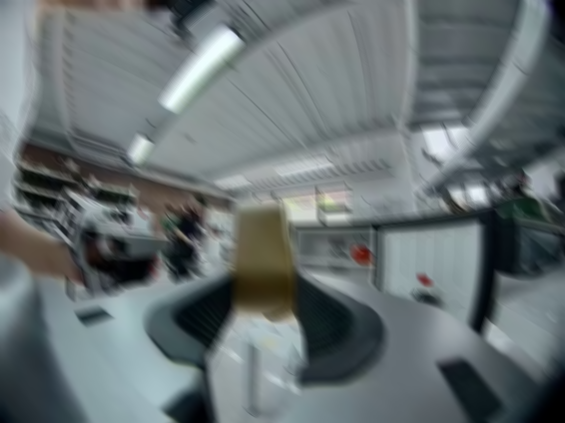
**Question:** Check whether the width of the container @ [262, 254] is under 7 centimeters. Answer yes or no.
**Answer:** Yes.

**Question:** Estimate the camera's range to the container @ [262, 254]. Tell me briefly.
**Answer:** Depth: 10.0 centimeters.

